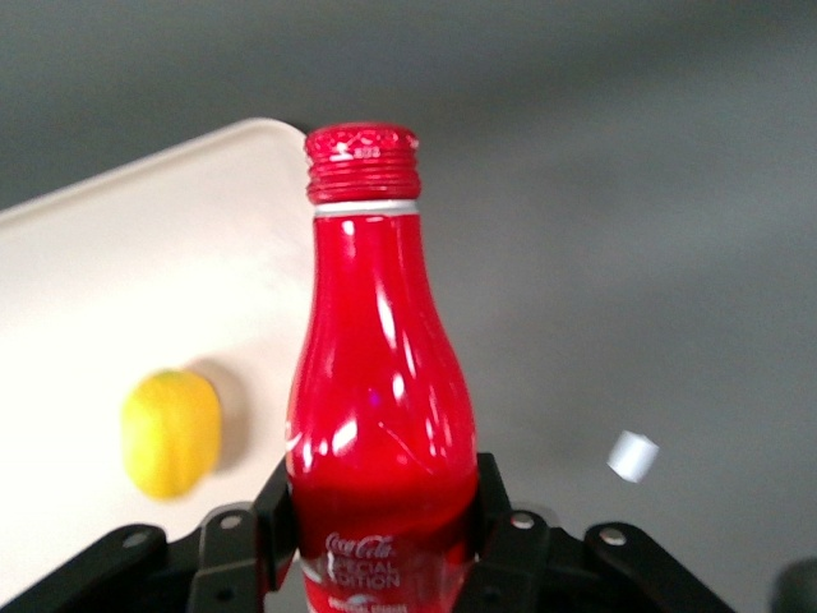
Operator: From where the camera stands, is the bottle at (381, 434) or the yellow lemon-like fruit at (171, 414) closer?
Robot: the bottle
